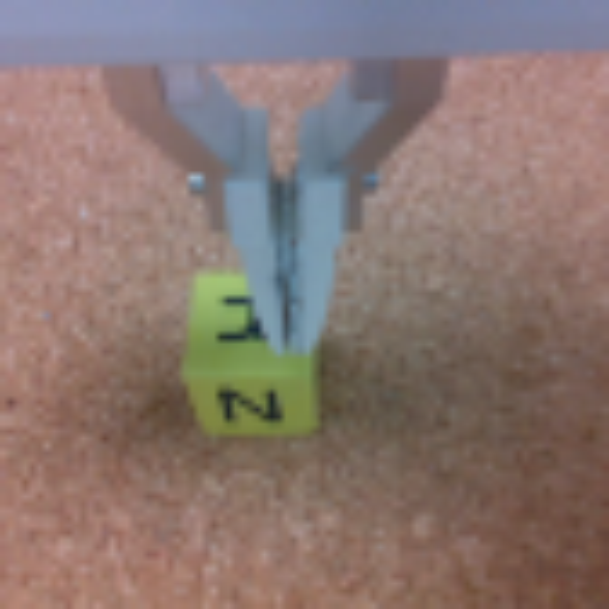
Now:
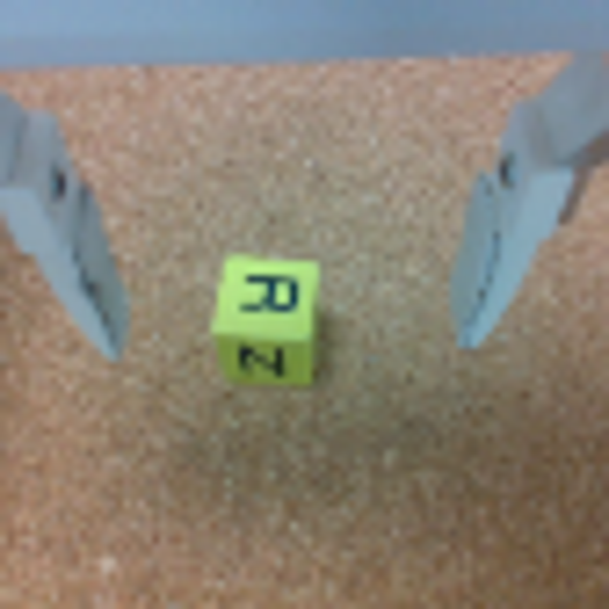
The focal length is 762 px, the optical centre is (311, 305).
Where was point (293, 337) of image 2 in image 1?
[288, 373]
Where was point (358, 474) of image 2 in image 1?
[381, 548]
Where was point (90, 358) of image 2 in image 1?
[34, 413]
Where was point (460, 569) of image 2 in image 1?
out of view
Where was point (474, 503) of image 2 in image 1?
[541, 583]
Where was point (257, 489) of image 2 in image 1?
[250, 577]
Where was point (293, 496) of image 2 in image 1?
[299, 585]
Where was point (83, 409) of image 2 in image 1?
[23, 480]
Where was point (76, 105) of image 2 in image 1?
[21, 110]
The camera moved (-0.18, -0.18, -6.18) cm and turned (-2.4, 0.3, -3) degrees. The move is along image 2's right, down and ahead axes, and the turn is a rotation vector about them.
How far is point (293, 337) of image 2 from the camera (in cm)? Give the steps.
Same point in image 1: (288, 373)
Lens distortion: small
With the camera's turn undone = (288, 373) rotated by (2.4, -0.3, 3) degrees = (281, 340)
Parallax in x = 281 - 293 = -12 px
Pixels from centre = 281 - 311 = -30 px
Depth = (focal length · move right - pixels from centre · move ahead) / parallax = (762 · (-0.18) - (-30) · (-6.18)) / (-12) = (-137.16 - 185.4) / (-12) = -322.56 / (-12) = 26.9 cm
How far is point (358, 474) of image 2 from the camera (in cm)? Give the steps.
Same point in image 1: (381, 548)
Lens distortion: small
With the camera's turn undone = (381, 548) rotated by (2.4, -0.3, 3) degrees = (364, 516)
Parallax in y = 516 - 474 = 42 px
Pixels from centre = 516 - 305 = 211 px
Depth = (focal length · move down - pixels from centre · move ahead) / parallax = (762 · (-0.18) - 211 · (-6.18)) / 42 = (-137.16 - (-1303.98)) / 42 = 1166.82 / 42 = 27.8 cm
